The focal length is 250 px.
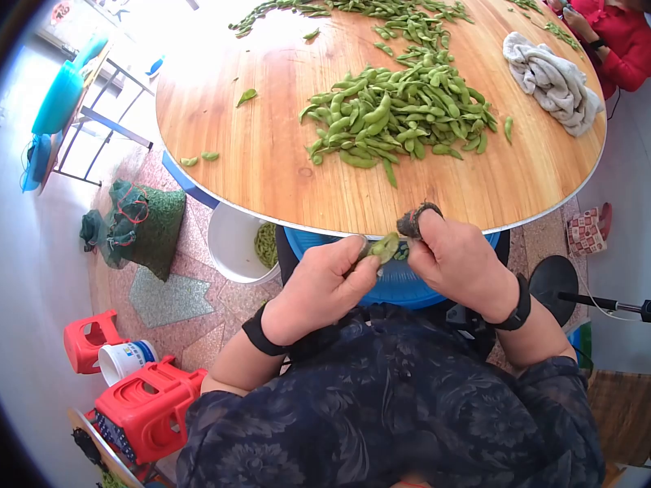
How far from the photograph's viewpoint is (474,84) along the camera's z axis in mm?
277

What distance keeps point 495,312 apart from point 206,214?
52.51 inches

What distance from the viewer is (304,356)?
0.867ft

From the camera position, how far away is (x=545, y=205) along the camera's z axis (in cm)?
24.6

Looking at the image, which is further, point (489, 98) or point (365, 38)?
point (365, 38)

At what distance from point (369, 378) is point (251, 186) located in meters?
0.280

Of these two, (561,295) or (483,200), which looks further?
(561,295)

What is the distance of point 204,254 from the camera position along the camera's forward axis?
1.203 meters

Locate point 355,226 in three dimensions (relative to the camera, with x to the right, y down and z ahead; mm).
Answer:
(37, -21, 299)

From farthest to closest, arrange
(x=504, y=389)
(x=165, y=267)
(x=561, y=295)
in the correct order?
(x=165, y=267) > (x=561, y=295) > (x=504, y=389)

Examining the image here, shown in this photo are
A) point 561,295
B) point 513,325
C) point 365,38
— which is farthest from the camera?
point 561,295

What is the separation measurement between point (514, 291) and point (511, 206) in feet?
0.421

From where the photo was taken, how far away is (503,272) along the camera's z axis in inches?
8.03

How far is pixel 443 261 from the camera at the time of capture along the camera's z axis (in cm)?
20.4

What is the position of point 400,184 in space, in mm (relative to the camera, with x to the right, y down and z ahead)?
(91, -74, 291)

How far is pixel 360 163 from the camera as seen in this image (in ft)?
0.982

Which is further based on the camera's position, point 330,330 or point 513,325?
point 330,330

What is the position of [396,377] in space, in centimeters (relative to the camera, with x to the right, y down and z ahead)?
(6.3, 12.3, 19.8)

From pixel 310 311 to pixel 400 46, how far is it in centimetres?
42.1

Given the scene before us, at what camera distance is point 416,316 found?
0.347 meters

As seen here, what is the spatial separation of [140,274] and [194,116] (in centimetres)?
144.2

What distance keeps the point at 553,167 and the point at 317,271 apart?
37.6 centimetres

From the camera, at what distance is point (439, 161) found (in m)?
0.284
